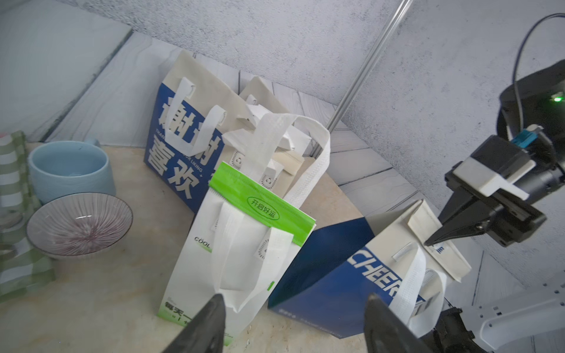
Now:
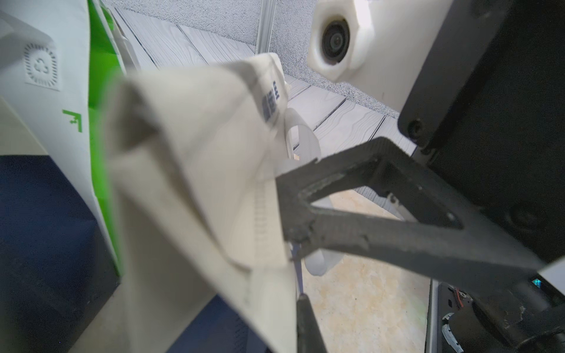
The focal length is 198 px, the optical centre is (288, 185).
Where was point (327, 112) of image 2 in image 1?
[375, 171]
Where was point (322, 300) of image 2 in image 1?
hidden
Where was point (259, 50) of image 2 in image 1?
[339, 110]
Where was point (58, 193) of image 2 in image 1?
hidden
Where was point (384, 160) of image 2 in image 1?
moved
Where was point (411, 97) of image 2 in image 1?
moved
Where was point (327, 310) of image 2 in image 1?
hidden
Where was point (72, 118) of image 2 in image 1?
hidden
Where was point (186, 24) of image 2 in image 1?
[302, 91]
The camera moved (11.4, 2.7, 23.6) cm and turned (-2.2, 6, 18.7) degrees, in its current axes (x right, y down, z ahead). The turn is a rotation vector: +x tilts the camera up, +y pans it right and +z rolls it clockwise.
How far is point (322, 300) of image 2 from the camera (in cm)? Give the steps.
Same point in image 1: hidden, so can't triangulate
Depth ≈ 30.6 cm
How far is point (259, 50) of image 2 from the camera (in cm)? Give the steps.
Same point in image 1: (339, 110)
Lens distortion: small, but non-square pixels can throw off triangulation
Depth ≈ 65.8 cm
